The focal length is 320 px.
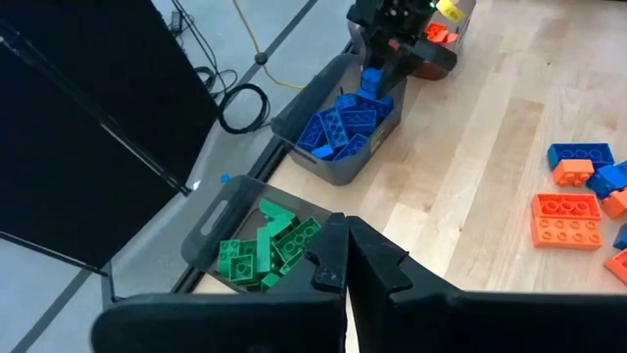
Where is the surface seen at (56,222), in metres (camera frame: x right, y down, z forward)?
(-1.044, 0.171, 1.261)

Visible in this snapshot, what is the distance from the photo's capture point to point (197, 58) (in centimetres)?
225.1

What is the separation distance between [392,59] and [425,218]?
225 mm

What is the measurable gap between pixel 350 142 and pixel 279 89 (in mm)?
1493

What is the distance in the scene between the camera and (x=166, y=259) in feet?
4.850

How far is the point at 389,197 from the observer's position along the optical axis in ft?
1.551

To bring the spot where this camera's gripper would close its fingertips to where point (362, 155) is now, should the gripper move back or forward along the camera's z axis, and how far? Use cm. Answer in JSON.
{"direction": "forward", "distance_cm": 36.6}

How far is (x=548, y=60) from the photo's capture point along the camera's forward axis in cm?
54.2

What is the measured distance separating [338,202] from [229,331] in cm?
45.4

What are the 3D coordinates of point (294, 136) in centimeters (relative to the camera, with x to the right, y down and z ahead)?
(-3.6, -7.1, 52.7)

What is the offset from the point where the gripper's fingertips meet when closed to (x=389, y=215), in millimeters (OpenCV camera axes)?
(95, 32, 348)

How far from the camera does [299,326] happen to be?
0.034m

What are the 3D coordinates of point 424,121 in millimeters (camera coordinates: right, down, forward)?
(182, -98, 531)

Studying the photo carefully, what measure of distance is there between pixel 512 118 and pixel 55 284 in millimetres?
2014

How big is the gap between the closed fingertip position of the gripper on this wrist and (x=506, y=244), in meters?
0.381

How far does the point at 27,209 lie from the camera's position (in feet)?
3.806

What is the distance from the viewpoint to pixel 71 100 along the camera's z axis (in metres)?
1.088

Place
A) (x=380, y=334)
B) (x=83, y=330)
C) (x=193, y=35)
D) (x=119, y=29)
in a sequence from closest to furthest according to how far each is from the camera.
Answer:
(x=380, y=334) → (x=119, y=29) → (x=83, y=330) → (x=193, y=35)

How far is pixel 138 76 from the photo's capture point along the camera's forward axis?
1.333 meters

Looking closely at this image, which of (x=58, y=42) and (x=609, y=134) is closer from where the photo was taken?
(x=609, y=134)

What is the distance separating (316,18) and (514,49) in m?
1.905

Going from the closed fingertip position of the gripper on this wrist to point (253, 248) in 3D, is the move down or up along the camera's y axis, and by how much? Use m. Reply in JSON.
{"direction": "down", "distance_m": 0.077}

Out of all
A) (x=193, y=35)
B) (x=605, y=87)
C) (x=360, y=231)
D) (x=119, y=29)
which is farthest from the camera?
(x=193, y=35)

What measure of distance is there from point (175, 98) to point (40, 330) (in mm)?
1238

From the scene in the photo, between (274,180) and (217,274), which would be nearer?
(217,274)

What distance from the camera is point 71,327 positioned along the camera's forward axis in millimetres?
1421

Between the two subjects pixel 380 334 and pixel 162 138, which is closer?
pixel 380 334
